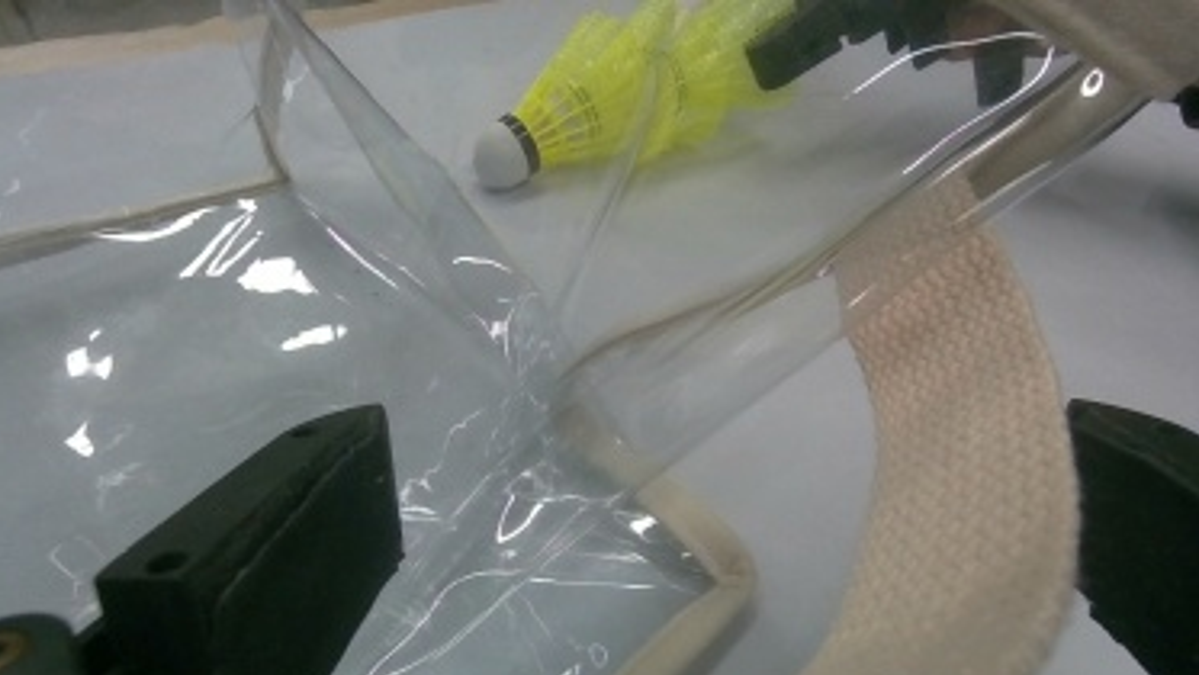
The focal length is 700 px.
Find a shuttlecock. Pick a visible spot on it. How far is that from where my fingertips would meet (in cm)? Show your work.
Where the fingertips would meet: at (713, 425), depth ≈ 11.2 cm
Shuttlecock: at (570, 120), depth ≈ 28.4 cm
Forward = object depth − fingertip depth = 28.4 − 11.2 = 17.2 cm
Right of the fingertips ≈ -4.2 cm
Down from the fingertips ≈ -11.4 cm
Distance = √(forward² + right² + down²) = √(17.2² + (-4.2)² + (-11.4)²) = 21.1 cm
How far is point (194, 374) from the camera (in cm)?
19.5
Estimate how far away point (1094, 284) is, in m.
0.296
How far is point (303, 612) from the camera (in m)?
0.068
